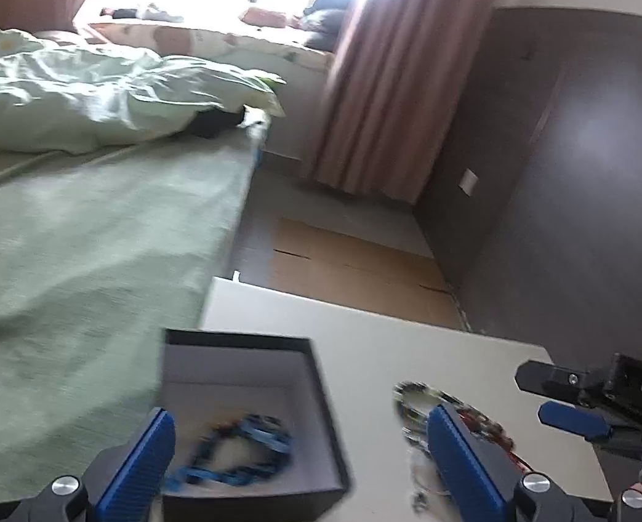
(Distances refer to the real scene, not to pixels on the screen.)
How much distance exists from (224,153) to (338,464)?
622 mm

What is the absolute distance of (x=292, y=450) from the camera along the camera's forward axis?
0.23m

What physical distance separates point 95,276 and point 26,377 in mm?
125

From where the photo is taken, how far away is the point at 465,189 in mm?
1447

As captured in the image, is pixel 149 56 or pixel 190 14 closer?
pixel 149 56

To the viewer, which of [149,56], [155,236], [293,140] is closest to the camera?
[155,236]

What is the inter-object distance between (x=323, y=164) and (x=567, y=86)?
3.655 feet

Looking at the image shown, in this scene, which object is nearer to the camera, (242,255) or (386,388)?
(386,388)

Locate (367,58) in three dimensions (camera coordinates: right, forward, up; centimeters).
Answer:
(20.1, 143.8, 86.7)

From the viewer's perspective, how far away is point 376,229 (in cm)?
165.2

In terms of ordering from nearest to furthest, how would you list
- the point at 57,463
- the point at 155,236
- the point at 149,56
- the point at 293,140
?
1. the point at 57,463
2. the point at 155,236
3. the point at 149,56
4. the point at 293,140

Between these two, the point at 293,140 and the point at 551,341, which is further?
the point at 293,140

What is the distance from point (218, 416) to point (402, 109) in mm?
1616

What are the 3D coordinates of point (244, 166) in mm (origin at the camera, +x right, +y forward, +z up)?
(-143, 696, 182)

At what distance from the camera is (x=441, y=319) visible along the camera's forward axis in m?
1.24

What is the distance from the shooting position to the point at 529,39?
1.11 metres

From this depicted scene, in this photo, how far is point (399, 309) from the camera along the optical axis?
1.21 metres

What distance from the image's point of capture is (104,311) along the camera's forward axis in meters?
0.29

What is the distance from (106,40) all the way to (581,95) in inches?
74.19

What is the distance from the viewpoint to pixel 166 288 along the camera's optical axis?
0.34 meters

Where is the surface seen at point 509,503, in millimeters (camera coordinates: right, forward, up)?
(46, 67, -55)

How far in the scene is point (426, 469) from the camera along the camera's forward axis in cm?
26.0

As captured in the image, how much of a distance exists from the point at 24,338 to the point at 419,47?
1656mm
